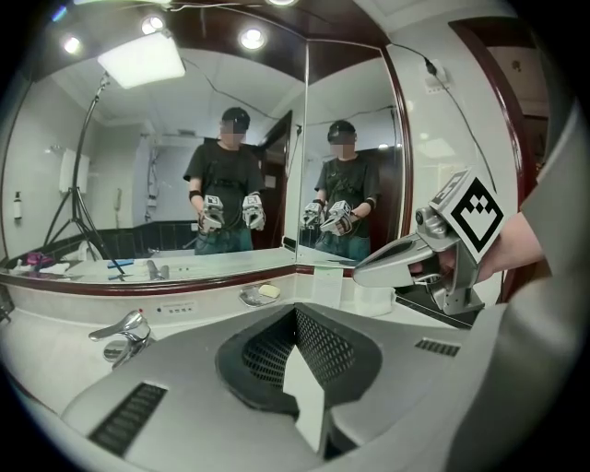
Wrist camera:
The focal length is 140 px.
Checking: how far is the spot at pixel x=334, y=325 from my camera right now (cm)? About 6.9 centimetres.
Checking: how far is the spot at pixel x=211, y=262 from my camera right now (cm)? About 75.1 centimetres.
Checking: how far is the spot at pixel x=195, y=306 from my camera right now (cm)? About 30.5 centimetres.
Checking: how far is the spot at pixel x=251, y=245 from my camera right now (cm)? About 103.0 centimetres.
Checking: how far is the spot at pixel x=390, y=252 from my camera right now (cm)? About 18.0 centimetres.
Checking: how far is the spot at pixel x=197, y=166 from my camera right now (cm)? About 73.4 centimetres.
